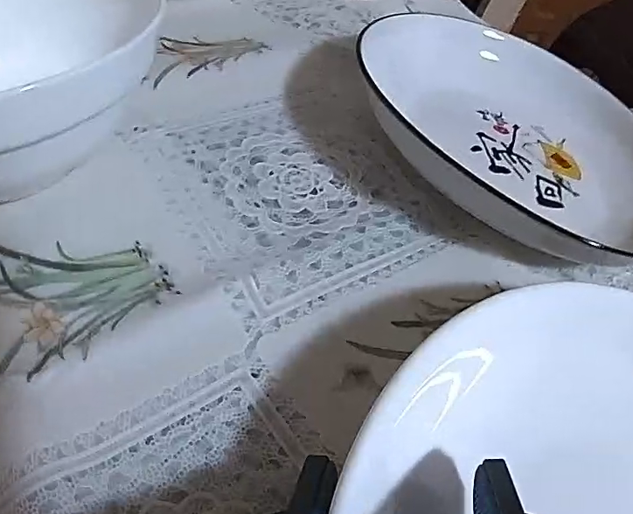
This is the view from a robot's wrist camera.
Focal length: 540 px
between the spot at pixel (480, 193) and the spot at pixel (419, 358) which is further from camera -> the spot at pixel (480, 193)
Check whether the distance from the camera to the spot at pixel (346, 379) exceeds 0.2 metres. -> no
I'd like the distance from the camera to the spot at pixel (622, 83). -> 0.440 metres
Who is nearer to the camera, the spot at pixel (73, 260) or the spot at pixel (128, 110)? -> the spot at pixel (73, 260)
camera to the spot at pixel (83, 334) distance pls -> 0.138 metres
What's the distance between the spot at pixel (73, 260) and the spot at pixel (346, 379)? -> 0.090 metres
